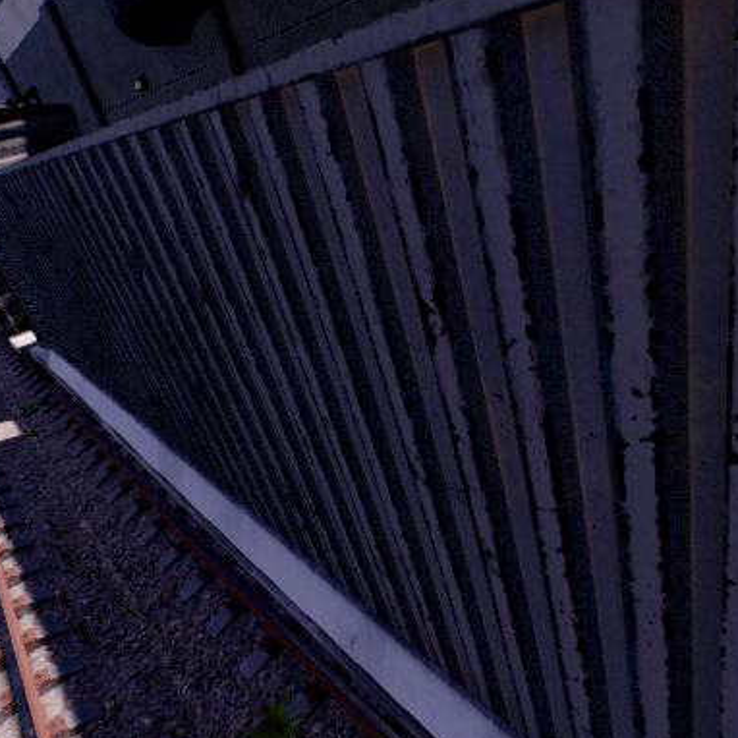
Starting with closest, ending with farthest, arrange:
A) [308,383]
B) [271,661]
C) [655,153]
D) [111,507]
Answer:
1. [655,153]
2. [308,383]
3. [271,661]
4. [111,507]

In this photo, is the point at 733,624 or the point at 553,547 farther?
the point at 553,547

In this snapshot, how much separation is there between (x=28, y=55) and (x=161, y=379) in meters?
21.8

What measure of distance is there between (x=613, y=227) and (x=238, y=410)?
265cm

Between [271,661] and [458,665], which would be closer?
[458,665]

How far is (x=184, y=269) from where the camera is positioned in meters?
3.09

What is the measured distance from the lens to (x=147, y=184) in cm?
294

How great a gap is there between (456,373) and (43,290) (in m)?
7.29

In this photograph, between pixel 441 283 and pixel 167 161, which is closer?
pixel 441 283

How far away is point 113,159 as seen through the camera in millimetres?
3139

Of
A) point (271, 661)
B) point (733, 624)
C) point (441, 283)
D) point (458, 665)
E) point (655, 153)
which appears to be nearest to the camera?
point (655, 153)

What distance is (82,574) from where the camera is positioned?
25.0ft

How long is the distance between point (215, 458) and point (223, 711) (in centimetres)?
232

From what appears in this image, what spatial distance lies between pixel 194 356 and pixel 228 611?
3.49 m

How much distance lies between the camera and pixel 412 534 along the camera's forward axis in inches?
90.2

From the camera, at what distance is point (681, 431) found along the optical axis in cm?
108

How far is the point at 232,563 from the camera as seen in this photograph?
6.74 m

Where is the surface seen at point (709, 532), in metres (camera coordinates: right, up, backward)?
(0.67, -0.32, -1.12)

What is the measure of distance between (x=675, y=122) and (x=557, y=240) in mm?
303

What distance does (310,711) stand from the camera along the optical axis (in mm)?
4664

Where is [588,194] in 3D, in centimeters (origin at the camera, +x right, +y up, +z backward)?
(37, 28, -104)

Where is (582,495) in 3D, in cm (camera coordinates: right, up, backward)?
(51, -30, -139)

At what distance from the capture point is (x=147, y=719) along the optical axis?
521 centimetres
